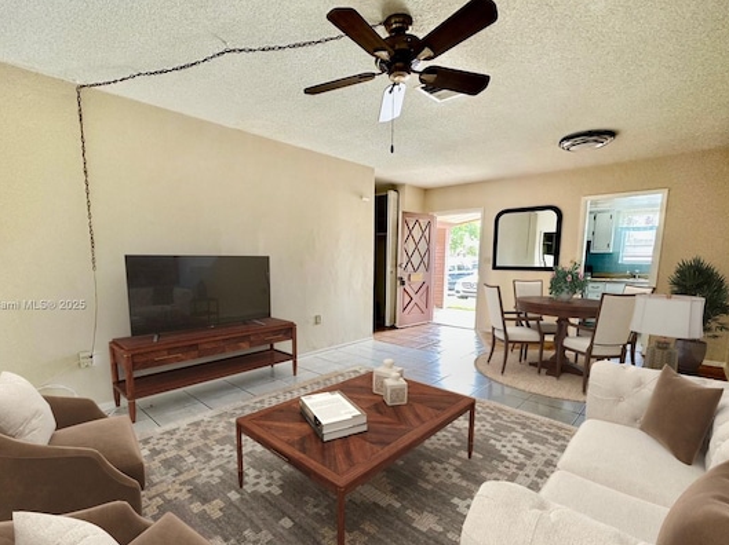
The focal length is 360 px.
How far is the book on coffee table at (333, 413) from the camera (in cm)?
194.3
